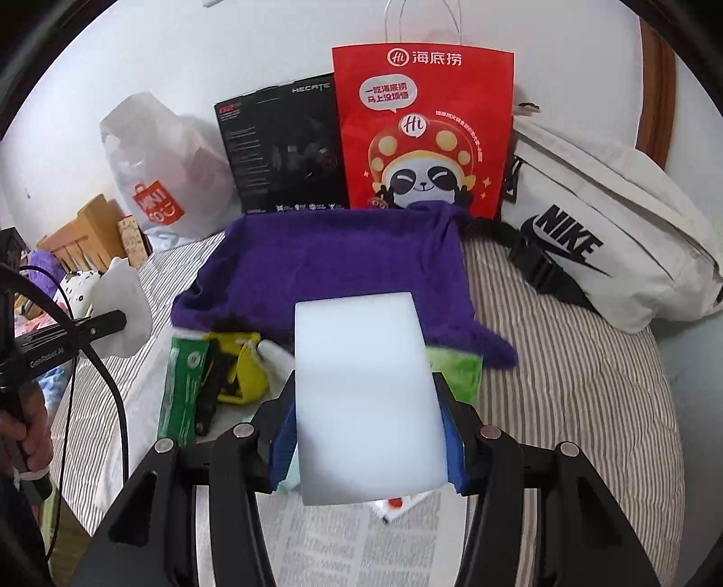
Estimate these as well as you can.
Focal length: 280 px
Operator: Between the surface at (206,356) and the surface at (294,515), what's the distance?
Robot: 7.0 inches
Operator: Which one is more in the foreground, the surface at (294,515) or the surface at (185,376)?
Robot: the surface at (294,515)
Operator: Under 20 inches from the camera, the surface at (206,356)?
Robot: yes
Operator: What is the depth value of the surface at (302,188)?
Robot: 16.3 inches
